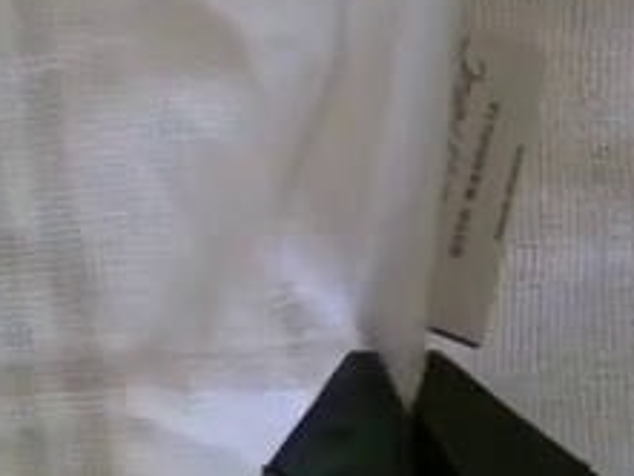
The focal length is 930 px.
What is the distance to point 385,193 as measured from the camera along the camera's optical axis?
171 millimetres

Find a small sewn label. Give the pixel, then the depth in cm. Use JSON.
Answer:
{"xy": [477, 187], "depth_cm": 17.3}

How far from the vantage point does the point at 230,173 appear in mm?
171

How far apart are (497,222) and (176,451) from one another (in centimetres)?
7.4

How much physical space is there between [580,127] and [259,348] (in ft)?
0.238

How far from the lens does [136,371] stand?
0.566ft

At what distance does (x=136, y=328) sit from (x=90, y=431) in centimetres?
2.1

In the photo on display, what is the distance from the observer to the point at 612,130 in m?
0.174

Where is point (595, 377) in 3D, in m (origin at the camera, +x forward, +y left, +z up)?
(0.178, -0.053, -0.027)

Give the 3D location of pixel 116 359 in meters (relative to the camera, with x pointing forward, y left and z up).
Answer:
(0.172, 0.037, -0.023)

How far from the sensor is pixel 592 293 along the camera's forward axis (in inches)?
6.96

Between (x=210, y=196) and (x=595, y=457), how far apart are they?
89mm

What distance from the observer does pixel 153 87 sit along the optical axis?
0.169 m

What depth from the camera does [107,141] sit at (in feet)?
0.555

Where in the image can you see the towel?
(380, 316)

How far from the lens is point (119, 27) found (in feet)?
0.550
